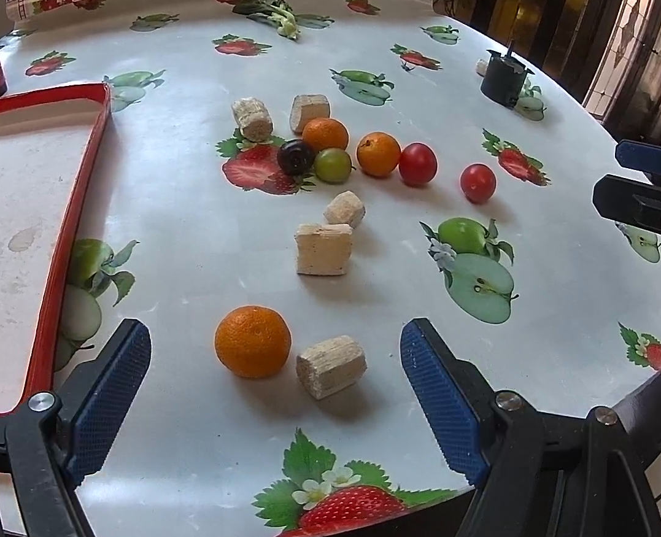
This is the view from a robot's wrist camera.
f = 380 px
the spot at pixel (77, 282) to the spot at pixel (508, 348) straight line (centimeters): 26.6
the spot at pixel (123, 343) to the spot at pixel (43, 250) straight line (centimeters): 16.2
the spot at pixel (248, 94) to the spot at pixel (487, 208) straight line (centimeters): 25.3
